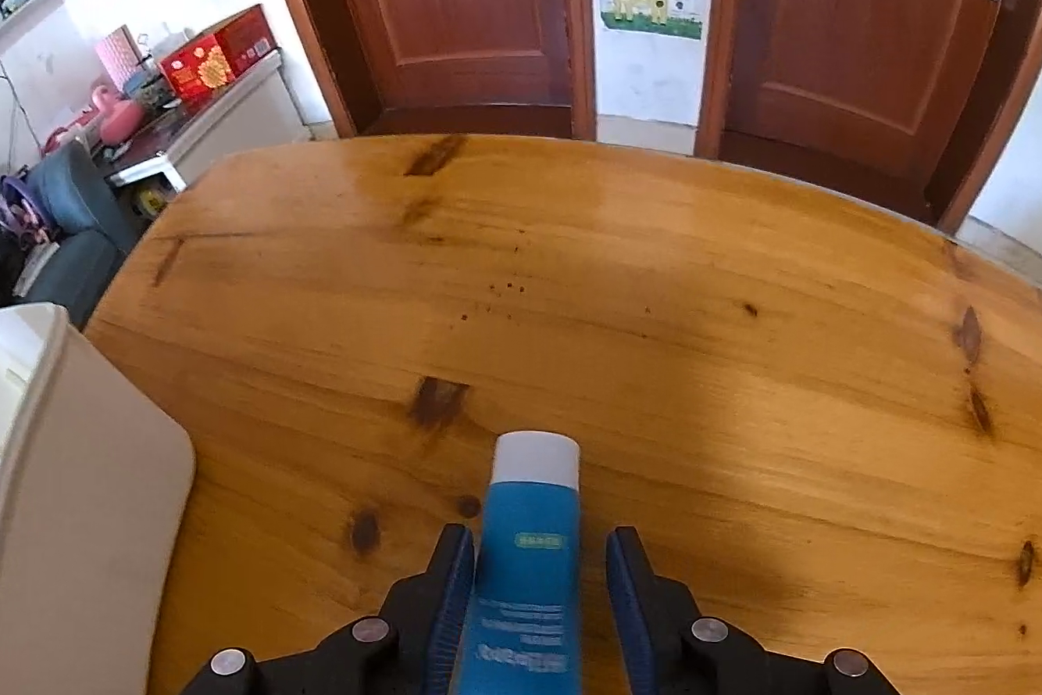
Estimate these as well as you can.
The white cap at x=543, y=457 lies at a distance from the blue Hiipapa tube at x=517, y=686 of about 2.2 inches.
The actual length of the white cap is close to 0.8 inches.
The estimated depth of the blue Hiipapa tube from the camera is 3.7 inches.
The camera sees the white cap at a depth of 4.6 inches.
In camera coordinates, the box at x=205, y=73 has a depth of 35.7 inches.
